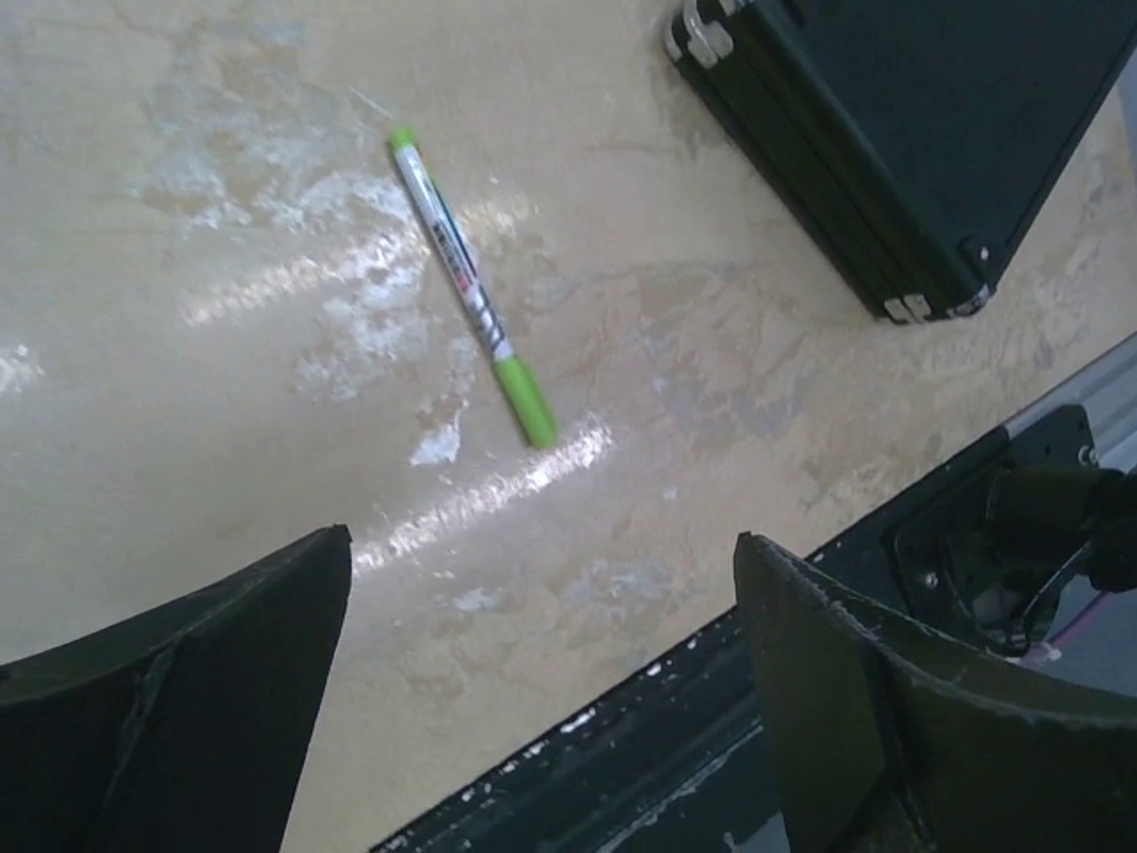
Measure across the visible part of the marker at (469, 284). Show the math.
True size ≈ 14.3 cm
Edges: (393, 131), (550, 446)
Apparent size = √((550 - 393)² + (446 - 131)²) = 352 px
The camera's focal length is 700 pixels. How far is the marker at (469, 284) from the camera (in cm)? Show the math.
Depth = focal length · true size / apparent size = 700 · 14.3 / 352 = 28.4 cm
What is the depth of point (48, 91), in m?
0.229
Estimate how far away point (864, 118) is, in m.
0.307
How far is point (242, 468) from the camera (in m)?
0.257
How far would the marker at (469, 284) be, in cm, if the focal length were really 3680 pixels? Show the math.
Depth = focal length · true size / apparent size = 3680 · 14.3 / 352 = 149.5 cm
